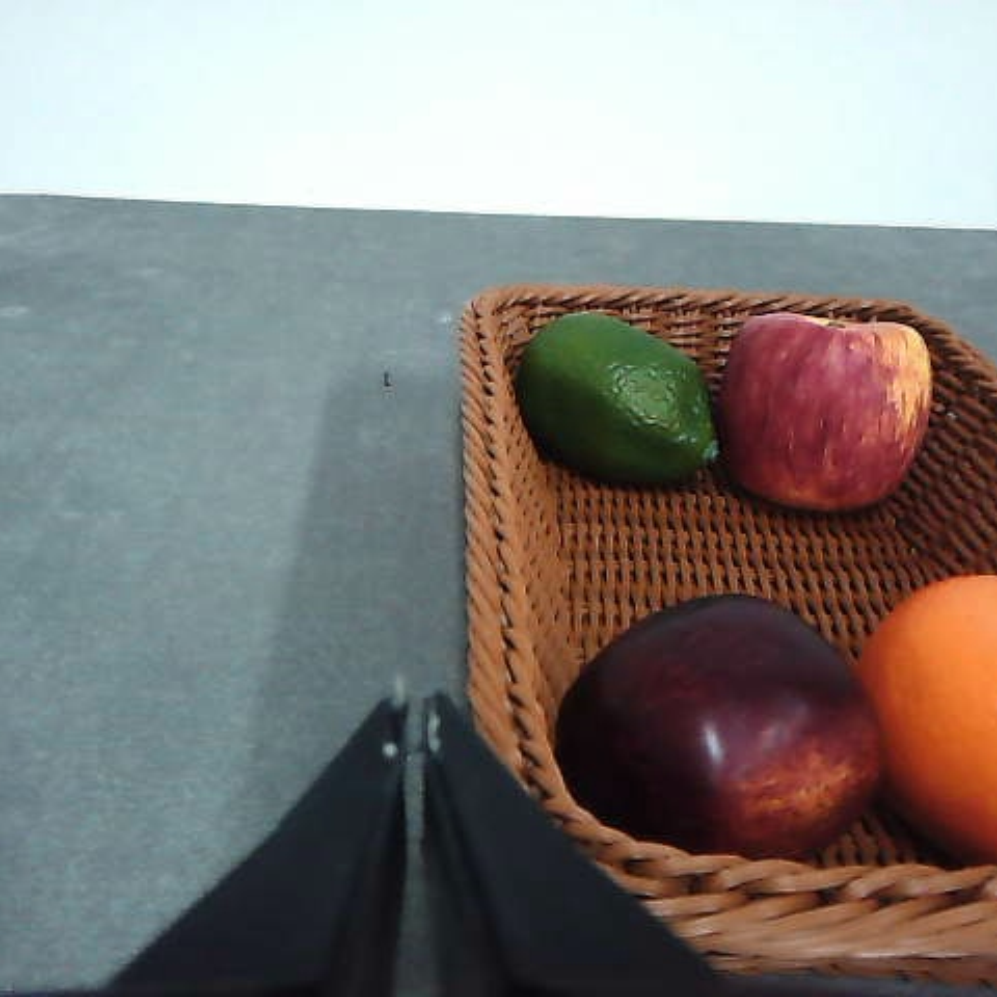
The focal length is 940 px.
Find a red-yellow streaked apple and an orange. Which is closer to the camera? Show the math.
Red-yellow streaked apple: at (827, 412), depth ≈ 32.1 cm
Orange: at (975, 711), depth ≈ 20.4 cm
Comparison: 20.4 < 32.1
Answer: orange
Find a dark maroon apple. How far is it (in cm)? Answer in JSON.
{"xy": [721, 723], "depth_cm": 19.4}
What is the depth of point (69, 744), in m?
0.270
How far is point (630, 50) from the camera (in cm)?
64.1
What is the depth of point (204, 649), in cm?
30.5
